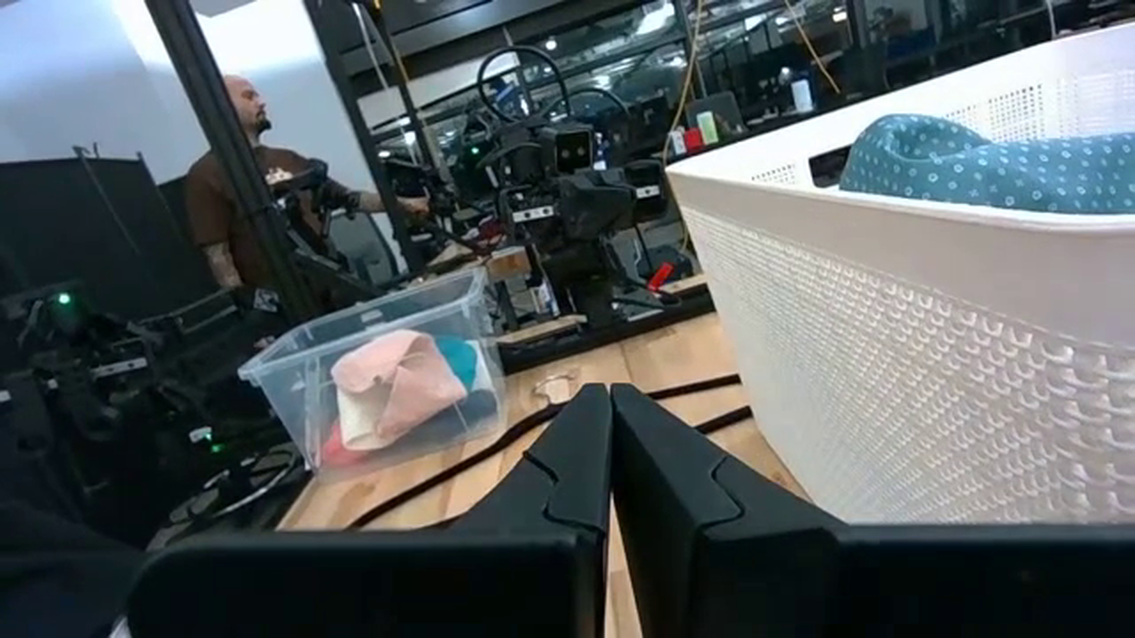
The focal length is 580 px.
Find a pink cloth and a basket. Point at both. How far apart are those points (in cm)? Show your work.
Pink cloth: at (396, 380), depth ≈ 57.5 cm
Basket: at (928, 318), depth ≈ 14.3 cm
Offset across the image ≈ 26.8 cm
Depth offset = 57.5 − 14.3 = 43.2 cm
Distance = √(offset across the image² + depth offset²) = √(26.8² + 43.2²) = 50.8 cm
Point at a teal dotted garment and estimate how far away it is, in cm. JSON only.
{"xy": [940, 171], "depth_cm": 24.7}
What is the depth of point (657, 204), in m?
0.621
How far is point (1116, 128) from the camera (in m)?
0.375
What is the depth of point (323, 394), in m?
0.567
